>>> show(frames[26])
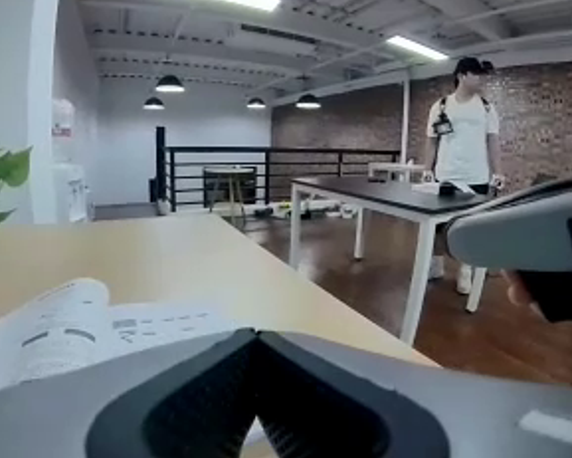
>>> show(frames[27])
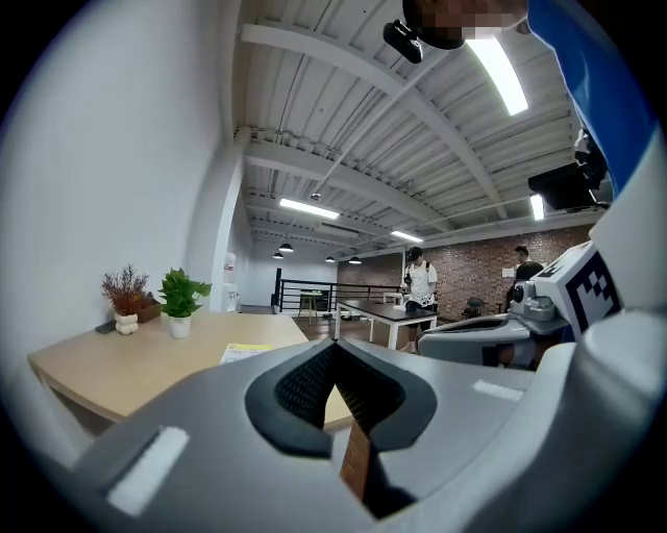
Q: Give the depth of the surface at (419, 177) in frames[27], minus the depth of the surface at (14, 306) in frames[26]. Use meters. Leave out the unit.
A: 2.12
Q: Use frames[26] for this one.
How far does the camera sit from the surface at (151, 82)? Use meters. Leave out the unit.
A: 4.87
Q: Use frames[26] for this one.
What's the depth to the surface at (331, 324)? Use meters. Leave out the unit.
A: 0.43
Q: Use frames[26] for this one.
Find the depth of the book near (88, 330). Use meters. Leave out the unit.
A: 0.28
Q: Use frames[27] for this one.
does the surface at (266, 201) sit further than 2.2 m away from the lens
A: Yes
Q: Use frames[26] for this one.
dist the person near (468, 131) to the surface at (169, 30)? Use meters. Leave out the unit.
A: 4.77
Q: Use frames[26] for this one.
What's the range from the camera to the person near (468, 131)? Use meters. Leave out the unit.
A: 1.79
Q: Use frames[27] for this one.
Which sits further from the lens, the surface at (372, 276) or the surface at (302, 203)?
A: surface at (372, 276)
